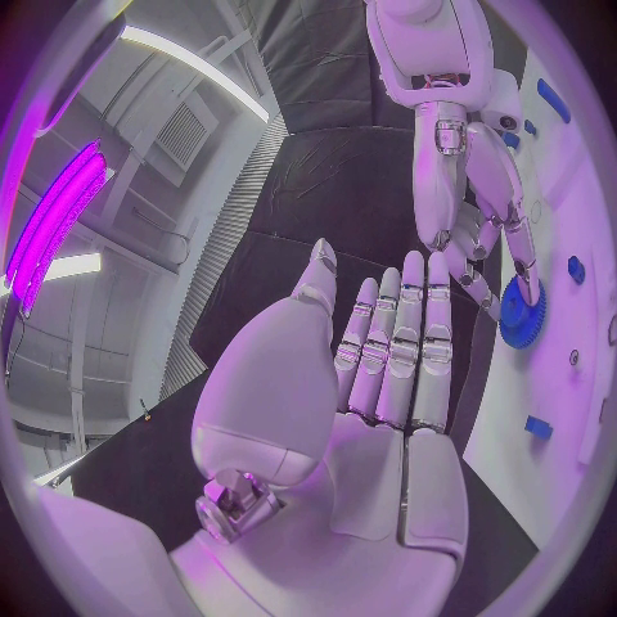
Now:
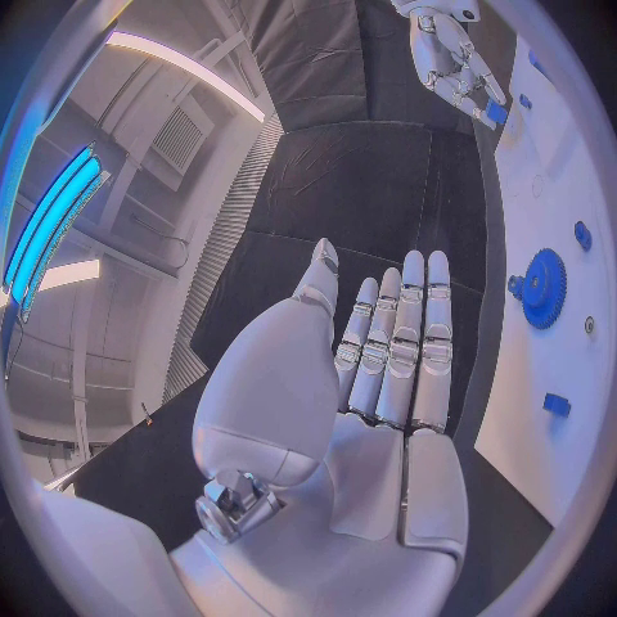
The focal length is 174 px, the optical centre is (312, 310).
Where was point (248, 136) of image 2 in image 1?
[252, 135]
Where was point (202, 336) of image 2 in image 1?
[201, 333]
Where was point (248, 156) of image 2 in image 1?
[252, 155]
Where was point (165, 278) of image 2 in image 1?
[165, 273]
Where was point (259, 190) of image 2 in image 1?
[261, 191]
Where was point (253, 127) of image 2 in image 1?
[258, 127]
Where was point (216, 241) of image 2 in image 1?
[218, 239]
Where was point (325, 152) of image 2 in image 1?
[329, 156]
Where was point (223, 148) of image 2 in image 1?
[226, 146]
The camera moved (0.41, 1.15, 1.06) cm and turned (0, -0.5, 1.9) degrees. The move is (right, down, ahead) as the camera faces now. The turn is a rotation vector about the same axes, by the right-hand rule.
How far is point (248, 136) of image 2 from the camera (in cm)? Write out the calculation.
In image 1: (252, 135)
Lens distortion: too large to triangulate
Depth ≈ 133.7 cm
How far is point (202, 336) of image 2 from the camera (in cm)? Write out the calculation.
In image 1: (201, 333)
Lens distortion: too large to triangulate
Depth ≈ 89.2 cm
